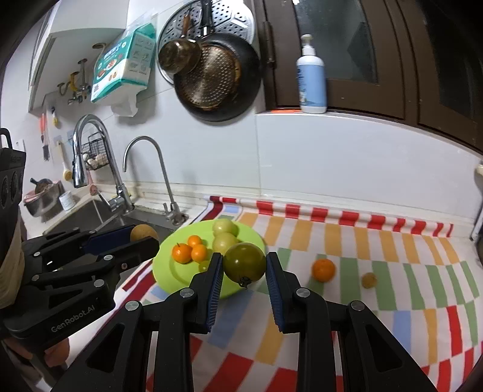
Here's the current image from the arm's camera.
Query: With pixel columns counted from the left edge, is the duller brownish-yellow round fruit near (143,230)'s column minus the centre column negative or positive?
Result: Negative.
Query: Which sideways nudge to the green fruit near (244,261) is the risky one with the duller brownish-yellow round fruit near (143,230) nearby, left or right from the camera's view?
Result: Left.
